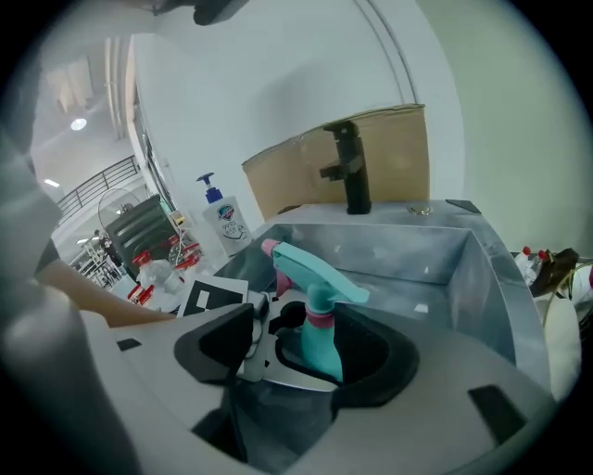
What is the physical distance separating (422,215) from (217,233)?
40.3 centimetres

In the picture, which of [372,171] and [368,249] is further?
[372,171]

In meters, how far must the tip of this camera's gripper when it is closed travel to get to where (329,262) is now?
0.262

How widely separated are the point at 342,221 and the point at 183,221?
2026 mm

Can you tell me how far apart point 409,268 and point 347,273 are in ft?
0.459

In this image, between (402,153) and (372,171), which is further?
(372,171)

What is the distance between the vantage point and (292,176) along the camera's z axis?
1.439 ft

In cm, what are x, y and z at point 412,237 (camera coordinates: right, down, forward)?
(20.4, 0.5, 20.1)

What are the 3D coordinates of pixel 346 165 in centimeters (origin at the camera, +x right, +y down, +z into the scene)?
(6.2, -8.4, 15.2)

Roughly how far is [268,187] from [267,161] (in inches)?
3.93

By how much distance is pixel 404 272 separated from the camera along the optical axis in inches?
9.54

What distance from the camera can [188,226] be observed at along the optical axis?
1.544 m

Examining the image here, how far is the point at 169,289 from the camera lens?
2.355 ft

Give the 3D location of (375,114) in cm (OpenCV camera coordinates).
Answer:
(17.9, -26.8, 22.6)

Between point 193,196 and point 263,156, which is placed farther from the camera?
point 193,196

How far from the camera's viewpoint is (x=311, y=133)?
0.333 m

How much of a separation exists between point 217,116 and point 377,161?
676 mm

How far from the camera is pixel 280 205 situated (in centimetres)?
53.6

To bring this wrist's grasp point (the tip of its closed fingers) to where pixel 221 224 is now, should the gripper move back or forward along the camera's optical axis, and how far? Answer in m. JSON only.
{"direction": "forward", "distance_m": 0.154}

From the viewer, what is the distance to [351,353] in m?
0.065

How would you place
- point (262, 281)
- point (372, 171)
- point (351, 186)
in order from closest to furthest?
1. point (351, 186)
2. point (372, 171)
3. point (262, 281)

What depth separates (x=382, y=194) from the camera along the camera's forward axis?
313 mm

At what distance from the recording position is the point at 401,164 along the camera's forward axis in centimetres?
25.4

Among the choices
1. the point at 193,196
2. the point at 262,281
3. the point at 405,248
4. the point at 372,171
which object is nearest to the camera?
the point at 405,248

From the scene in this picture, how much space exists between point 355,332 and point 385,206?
0.300m

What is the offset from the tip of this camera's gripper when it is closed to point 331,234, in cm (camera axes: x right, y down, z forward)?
(8.5, -5.5, 19.2)

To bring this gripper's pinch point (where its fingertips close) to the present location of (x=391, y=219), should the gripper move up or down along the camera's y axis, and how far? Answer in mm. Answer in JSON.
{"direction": "up", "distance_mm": 83}
